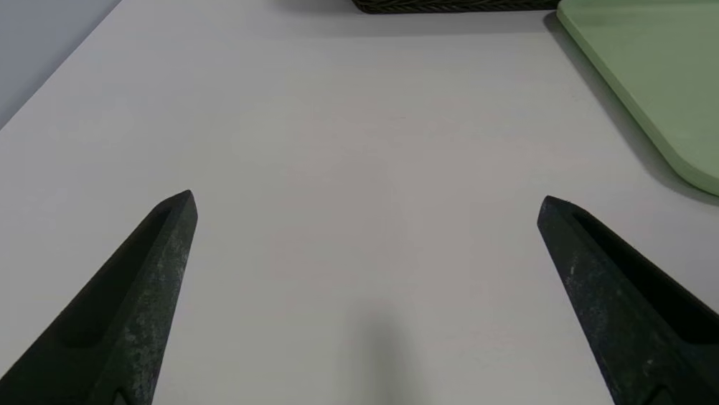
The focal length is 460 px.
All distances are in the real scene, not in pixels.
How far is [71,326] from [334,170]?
8.15 inches

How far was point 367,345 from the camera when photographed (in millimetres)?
190

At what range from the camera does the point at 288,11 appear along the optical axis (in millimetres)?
453

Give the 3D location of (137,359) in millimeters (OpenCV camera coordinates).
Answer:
(-40, 28, 79)

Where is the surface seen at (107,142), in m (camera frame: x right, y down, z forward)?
(-0.168, -0.040, 0.298)

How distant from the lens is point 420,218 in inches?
9.58

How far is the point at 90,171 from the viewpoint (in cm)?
27.6

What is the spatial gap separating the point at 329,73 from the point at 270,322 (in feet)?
0.733

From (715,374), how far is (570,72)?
0.325 meters

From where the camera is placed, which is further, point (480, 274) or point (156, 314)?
point (480, 274)

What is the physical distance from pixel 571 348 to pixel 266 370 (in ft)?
0.404

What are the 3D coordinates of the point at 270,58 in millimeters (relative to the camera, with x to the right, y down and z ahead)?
(-74, -118, 382)

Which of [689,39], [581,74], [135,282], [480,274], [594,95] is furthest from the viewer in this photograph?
[689,39]

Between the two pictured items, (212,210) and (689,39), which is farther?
(689,39)

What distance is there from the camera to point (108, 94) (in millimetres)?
345

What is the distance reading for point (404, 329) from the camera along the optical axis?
0.640ft

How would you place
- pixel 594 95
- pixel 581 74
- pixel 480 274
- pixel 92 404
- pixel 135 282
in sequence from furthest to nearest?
pixel 581 74, pixel 594 95, pixel 480 274, pixel 135 282, pixel 92 404

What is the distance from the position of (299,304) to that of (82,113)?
239mm

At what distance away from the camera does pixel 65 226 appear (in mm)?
241

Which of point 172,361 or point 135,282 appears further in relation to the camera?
point 172,361

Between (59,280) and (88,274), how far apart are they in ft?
0.046

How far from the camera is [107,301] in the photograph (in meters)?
0.078

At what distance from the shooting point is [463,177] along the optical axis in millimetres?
268
